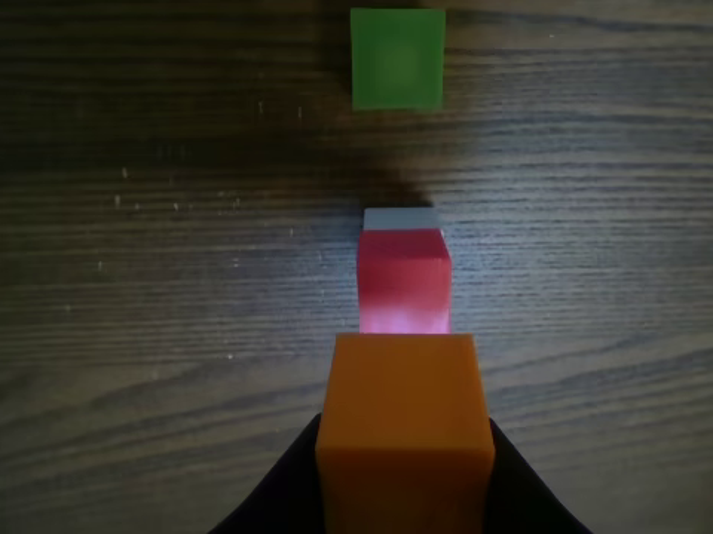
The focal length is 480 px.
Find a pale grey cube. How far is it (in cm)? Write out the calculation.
Position in the image: (400, 220)
Opposite edges: (364, 219), (437, 219)
Size in the image = 437 - 364 = 73 px
True size ≈ 2.5 cm
Depth = focal length × true size / size in the image = 480 × 2.5 / 73 = 16.4 cm
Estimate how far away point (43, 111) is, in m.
0.158
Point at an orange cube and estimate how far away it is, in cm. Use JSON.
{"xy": [406, 430], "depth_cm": 7.4}
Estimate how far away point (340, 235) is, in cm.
17.8
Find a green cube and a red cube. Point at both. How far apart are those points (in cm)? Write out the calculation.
Green cube: pixel (395, 55), depth ≈ 13.1 cm
Red cube: pixel (406, 279), depth ≈ 12.9 cm
Offset across the image ≈ 6.1 cm
Depth offset = 13.1 - 12.9 = 0.2 cm
Total distance = √(offset across the image² + depth offset²) = √(6.1² + 0.2²) = 6.1 cm
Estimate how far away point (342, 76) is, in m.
0.158
